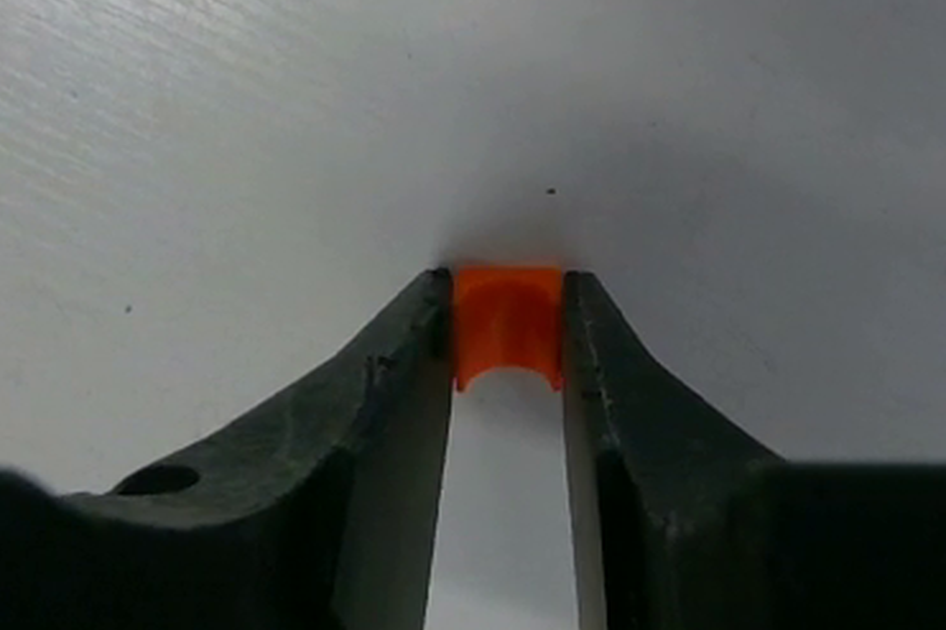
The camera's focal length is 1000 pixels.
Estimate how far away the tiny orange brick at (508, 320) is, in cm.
15.7
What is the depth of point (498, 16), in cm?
13.3
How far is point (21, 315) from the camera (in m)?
0.15
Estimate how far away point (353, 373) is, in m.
0.10
